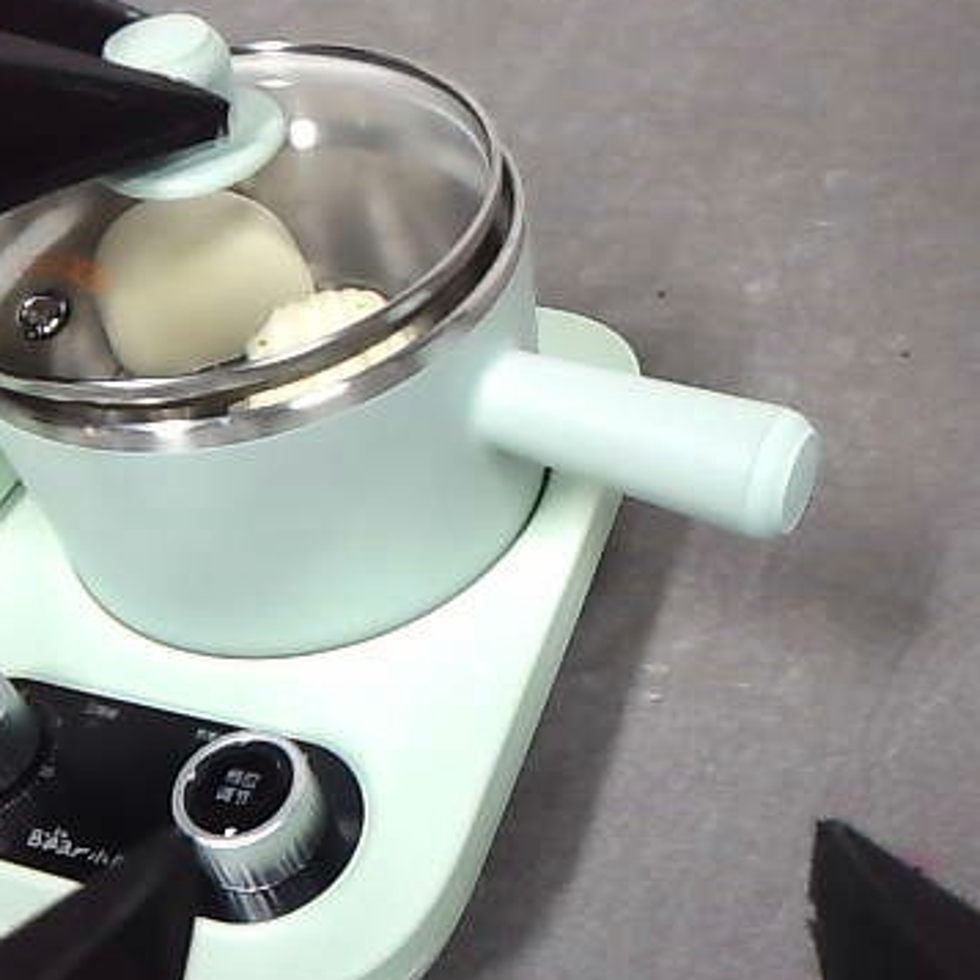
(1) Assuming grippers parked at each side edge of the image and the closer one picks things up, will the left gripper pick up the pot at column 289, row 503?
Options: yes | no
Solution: yes
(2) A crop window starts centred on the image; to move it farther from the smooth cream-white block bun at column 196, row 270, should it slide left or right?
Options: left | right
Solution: right
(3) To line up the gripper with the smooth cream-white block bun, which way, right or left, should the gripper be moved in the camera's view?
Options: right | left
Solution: left
